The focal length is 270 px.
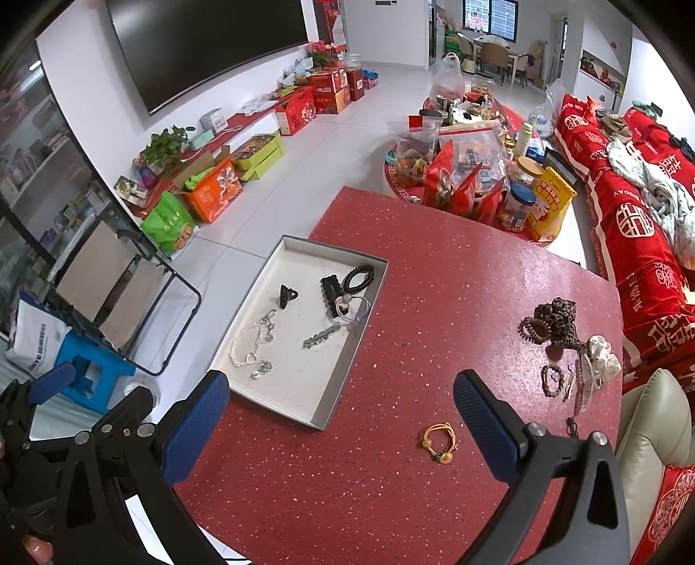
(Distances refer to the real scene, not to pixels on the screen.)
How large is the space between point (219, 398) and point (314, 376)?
30.0 cm

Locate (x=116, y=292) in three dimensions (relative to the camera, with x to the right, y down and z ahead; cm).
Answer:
(-107.9, -2.2, 95.6)

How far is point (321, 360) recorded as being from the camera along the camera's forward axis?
1.325 ft

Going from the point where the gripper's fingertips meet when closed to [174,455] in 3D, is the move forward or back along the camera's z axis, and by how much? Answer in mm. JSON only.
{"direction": "back", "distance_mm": 67}

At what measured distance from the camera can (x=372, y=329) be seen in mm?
425

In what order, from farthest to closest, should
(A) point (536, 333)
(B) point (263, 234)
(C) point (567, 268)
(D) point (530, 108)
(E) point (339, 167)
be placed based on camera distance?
(D) point (530, 108), (E) point (339, 167), (B) point (263, 234), (C) point (567, 268), (A) point (536, 333)

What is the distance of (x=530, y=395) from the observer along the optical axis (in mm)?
333

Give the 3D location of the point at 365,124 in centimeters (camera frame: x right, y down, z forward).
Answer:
(20.9, -144.3, 190.1)

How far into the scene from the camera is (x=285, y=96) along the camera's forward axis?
172.2 centimetres

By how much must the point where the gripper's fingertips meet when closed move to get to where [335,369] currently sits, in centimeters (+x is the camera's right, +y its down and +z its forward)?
(-0.8, 7.3, 26.5)

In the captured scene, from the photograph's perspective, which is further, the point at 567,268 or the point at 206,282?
the point at 206,282

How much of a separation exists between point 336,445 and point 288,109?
7.285ft

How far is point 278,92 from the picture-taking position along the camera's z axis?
5.855ft

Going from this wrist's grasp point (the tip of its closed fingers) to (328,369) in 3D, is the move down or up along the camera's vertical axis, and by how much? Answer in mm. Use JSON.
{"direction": "down", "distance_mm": 74}

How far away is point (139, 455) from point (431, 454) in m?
0.37

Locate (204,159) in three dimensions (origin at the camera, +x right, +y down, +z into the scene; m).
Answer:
(-0.828, -0.838, 1.321)

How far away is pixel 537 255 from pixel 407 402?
425 millimetres

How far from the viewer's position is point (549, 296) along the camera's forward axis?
1.357 feet

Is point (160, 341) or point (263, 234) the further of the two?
point (263, 234)

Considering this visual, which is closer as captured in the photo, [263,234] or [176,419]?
[176,419]

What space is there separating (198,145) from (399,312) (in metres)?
1.77

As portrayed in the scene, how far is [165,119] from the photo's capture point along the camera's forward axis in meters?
1.17

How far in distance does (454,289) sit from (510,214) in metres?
0.51

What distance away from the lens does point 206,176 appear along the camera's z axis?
1.25 metres

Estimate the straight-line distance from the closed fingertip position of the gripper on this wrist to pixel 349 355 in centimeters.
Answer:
27.9

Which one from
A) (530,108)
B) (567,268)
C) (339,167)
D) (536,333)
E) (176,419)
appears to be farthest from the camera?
(530,108)

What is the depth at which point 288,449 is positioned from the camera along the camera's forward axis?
341 millimetres
